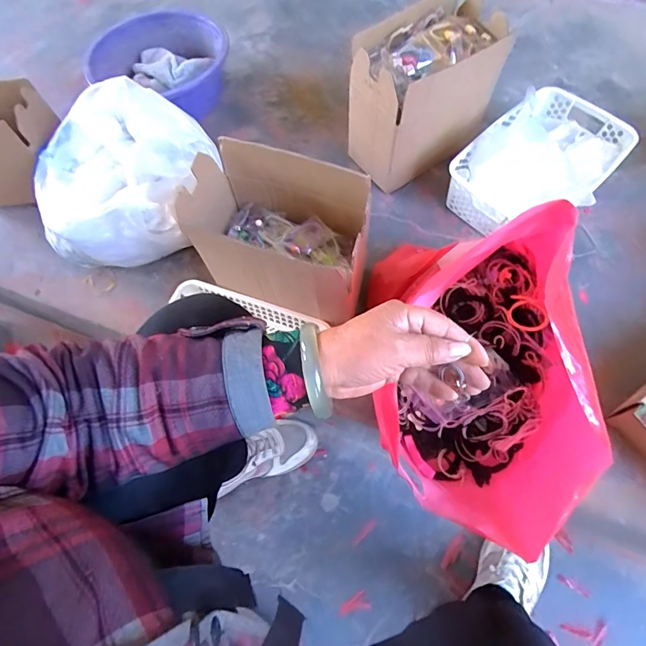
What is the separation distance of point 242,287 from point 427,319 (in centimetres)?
36.0

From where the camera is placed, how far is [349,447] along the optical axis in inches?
31.04

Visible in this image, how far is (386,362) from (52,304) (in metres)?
0.717

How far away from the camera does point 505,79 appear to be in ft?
2.857

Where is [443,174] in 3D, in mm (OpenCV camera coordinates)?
(224, -275, 765)

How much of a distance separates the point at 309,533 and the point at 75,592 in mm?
575

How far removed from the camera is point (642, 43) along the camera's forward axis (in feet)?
3.044

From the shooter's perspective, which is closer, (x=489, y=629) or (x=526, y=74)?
(x=489, y=629)

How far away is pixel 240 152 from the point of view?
56.7 cm

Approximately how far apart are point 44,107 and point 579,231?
976 millimetres

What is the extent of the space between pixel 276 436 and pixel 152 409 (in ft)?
1.500

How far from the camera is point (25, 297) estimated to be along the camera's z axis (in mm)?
763

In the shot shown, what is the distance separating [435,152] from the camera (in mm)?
759

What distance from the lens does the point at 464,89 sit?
0.645m

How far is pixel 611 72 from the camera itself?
0.882m

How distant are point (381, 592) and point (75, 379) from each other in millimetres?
628

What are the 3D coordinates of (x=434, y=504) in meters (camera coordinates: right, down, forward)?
(0.122, 0.197, 0.460)

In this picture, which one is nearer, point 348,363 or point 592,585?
point 348,363

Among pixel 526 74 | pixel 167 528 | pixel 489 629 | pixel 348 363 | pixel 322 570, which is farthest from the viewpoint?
pixel 526 74

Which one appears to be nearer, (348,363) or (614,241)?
(348,363)

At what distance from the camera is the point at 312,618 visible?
2.231 ft

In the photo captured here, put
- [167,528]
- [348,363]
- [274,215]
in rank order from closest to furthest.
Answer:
[348,363] → [167,528] → [274,215]

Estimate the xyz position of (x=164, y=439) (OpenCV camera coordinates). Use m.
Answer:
(-0.122, 0.089, 0.321)
